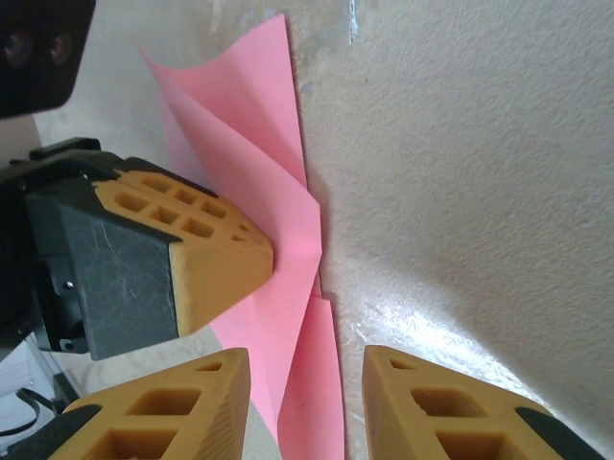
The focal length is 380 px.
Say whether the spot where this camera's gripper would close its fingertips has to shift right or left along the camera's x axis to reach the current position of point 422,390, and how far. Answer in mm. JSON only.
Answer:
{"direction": "right", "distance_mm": 22}

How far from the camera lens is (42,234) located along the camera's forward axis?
117mm

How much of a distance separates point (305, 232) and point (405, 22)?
0.235ft

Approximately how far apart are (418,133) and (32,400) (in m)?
0.549

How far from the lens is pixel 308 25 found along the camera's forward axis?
12.1 centimetres

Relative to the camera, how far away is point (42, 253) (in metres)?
0.120

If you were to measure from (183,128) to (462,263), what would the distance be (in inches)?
5.50

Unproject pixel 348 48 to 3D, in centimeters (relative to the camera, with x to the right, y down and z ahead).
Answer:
(1.3, -5.3, 11.2)

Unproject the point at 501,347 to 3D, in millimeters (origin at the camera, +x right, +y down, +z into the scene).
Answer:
(50, 30, 95)

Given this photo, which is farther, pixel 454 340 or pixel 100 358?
pixel 100 358

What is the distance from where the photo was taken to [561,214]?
8.2cm

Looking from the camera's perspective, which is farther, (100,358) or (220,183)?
(220,183)

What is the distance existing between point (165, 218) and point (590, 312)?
4.83 inches

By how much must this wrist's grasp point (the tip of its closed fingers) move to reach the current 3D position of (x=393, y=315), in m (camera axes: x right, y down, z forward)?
(0.027, -0.007, 0.022)

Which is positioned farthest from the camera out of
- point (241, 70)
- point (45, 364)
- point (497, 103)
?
point (45, 364)

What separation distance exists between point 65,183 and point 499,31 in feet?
0.443

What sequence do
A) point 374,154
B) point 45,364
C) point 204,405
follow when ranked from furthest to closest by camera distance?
point 45,364 → point 374,154 → point 204,405

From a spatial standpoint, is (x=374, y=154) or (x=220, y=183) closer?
(x=374, y=154)

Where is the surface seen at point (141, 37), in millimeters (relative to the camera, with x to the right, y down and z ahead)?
(-86, -100, 196)

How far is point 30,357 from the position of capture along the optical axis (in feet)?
1.964

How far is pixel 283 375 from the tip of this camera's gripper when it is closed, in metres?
0.069

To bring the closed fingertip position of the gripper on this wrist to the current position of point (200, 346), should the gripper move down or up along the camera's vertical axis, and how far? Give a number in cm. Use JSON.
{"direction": "down", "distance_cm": 3.1}

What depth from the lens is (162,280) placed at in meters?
0.117

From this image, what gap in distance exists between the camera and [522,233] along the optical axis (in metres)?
0.088

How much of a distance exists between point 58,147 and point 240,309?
0.338 ft

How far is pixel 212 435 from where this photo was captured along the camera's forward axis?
2.43 inches

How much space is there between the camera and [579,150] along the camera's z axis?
0.078 meters
